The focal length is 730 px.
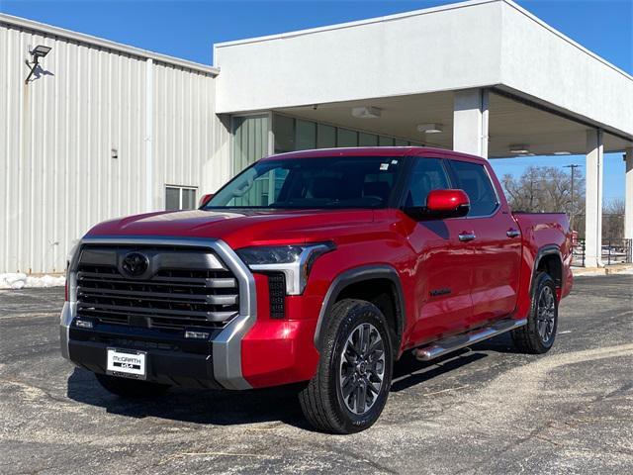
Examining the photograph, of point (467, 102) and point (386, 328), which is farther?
point (467, 102)

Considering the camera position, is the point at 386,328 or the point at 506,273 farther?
the point at 506,273

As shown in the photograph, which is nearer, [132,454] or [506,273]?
[132,454]

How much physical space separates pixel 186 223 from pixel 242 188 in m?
1.71

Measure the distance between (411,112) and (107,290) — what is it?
706 inches

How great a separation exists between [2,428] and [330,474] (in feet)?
7.76

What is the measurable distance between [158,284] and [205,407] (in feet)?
4.84

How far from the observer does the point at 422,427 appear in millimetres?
4863

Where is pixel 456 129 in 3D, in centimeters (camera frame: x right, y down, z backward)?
(340, -263, -1767)

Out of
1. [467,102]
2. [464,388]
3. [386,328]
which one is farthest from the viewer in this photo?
[467,102]

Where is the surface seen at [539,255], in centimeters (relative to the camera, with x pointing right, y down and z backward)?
(227, 19, -739)

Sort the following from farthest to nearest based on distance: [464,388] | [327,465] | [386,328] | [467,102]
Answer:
[467,102] → [464,388] → [386,328] → [327,465]

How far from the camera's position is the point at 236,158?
2175cm

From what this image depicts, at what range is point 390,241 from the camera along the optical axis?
16.3 ft

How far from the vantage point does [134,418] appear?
16.8 ft

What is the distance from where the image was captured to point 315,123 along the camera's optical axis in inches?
913

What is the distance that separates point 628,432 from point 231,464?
105 inches

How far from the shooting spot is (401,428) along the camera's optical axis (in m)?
4.83

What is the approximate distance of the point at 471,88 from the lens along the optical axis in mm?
17141

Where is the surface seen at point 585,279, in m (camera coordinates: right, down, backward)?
(7.45, 1.17, -20.17)

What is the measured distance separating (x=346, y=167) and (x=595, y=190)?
68.7 feet

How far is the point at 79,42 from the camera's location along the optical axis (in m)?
17.4

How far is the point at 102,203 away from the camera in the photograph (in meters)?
18.1
